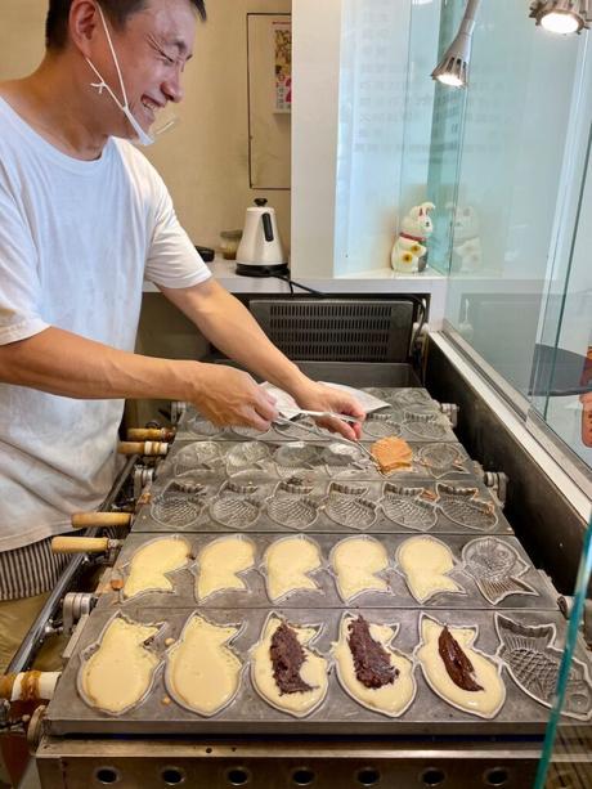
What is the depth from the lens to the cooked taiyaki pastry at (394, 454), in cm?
125.9
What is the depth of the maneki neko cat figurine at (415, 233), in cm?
197.8
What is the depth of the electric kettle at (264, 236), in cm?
196.6
